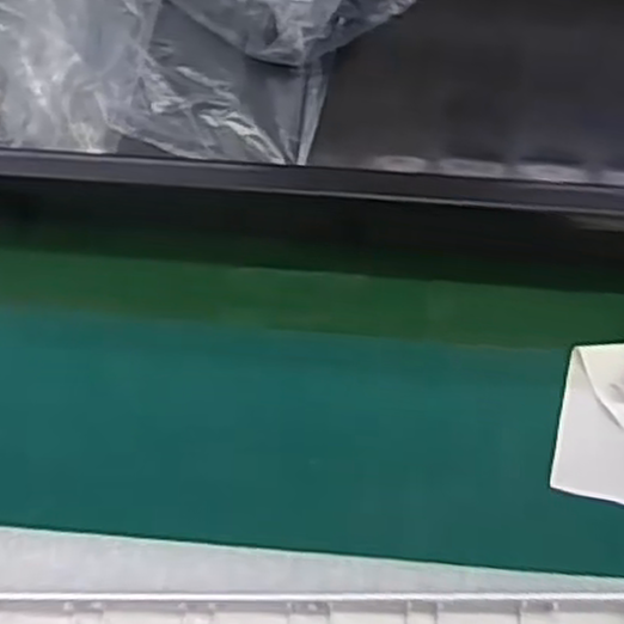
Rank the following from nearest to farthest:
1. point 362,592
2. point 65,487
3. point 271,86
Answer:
1. point 362,592
2. point 65,487
3. point 271,86

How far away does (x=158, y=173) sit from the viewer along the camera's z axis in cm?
39.5

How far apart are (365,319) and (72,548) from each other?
0.488 feet

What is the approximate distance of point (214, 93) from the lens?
0.418 m

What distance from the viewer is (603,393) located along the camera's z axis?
1.243ft

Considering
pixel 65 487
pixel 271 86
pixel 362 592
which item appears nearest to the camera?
pixel 362 592

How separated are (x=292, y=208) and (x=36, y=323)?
0.402ft

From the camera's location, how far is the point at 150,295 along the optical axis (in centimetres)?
41.5

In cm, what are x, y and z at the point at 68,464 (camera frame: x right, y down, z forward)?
(-9.8, 6.0, 38.9)

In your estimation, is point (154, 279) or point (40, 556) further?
point (154, 279)

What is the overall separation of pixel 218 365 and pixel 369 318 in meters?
0.069

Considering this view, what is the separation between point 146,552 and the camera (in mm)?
368

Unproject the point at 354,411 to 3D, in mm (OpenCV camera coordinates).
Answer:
(18, 41, 391)

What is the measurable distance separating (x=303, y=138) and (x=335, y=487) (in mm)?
166

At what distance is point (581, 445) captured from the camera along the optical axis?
1.232 ft

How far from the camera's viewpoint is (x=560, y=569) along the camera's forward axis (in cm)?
36.2

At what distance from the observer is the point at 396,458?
1.262 feet

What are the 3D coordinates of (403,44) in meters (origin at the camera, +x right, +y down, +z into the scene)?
(0.047, -0.138, 0.456)

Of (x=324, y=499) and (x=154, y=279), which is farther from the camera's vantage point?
(x=154, y=279)

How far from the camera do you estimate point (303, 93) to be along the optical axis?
17.51 inches

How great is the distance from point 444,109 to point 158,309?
0.556 feet

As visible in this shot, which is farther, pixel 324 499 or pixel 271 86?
pixel 271 86

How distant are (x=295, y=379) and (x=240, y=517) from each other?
0.059 m
